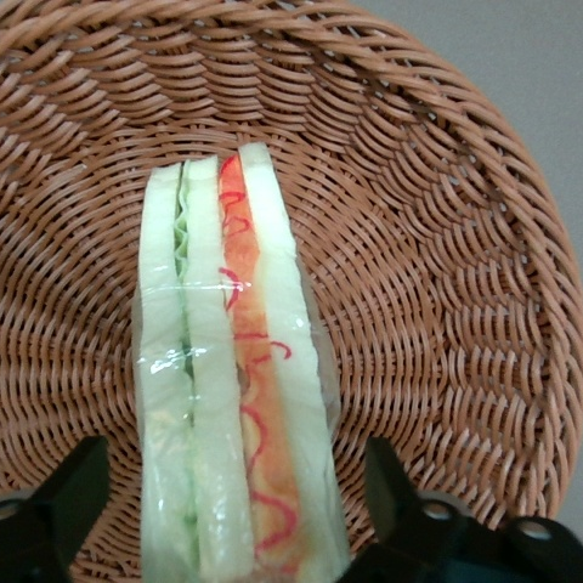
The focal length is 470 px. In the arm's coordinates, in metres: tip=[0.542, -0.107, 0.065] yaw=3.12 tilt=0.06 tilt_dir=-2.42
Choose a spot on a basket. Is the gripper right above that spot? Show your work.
Basket: at (30, 124)
Spot straight below the gripper: (240, 448)
Error right in the image ≈ -0.079 m
Error up in the image ≈ 0.116 m
Image right, in the arm's axes = (cos(yaw), sin(yaw)) = (cos(3.12), sin(3.12)) = (-1.000, 0.022)
Image up, in the arm's axes = (-sin(yaw), cos(yaw)) = (-0.022, -1.000)
Move = error right × image right + error up × image up = -0.079 × (-1.000, 0.022) + 0.116 × (-0.022, -1.000) = (0.076, -0.118) m
Goal = tip + move = (0.542, -0.107) + (0.076, -0.118) = (0.618, -0.225) m
Distance to move = √(0.076² + (-0.118)²) = 0.140 m
Lined up (within 0.02 m)? 0.140 ≥ 0.02, so no
